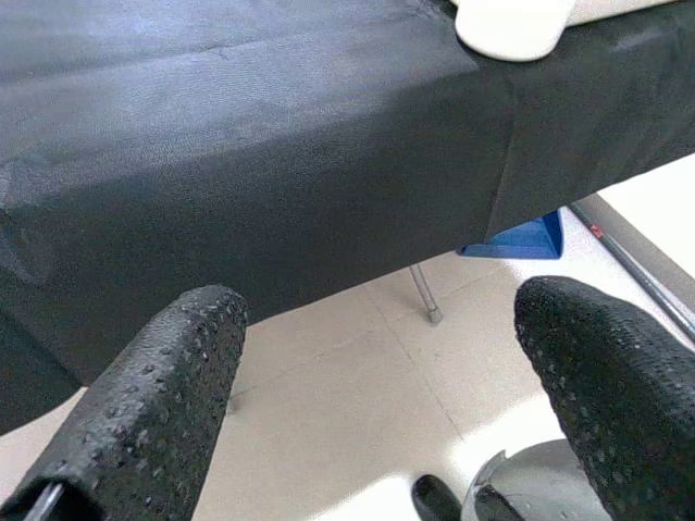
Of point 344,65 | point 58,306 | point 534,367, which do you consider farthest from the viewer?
point 344,65

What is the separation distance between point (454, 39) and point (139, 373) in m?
0.247

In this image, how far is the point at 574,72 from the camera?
245 mm

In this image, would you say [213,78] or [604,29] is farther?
[604,29]

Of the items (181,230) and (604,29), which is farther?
(604,29)

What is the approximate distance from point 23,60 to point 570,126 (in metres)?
0.302

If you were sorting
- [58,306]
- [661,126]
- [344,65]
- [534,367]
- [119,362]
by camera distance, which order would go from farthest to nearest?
[661,126], [344,65], [58,306], [534,367], [119,362]

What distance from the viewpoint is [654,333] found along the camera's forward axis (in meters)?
0.068

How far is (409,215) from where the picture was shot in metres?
0.254

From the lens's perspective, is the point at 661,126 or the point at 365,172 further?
the point at 661,126

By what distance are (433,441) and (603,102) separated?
0.706 meters

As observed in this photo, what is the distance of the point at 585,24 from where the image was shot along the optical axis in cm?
26.4

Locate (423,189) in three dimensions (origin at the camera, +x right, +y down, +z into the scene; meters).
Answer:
(0.043, -0.040, 0.246)

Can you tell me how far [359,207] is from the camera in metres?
0.232

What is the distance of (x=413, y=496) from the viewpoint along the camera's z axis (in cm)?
74.2

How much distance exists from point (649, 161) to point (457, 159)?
20.3cm

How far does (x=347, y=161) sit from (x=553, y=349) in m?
0.149

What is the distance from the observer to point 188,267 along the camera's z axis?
20.6cm

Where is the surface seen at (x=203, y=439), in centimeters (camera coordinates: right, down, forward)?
(-2.4, 3.0, 7.3)

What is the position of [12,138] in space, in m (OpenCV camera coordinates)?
(-0.139, -0.051, 0.181)

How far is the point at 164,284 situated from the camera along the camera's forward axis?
0.207m

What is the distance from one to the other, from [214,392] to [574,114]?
0.272 metres

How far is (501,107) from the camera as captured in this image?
237 mm
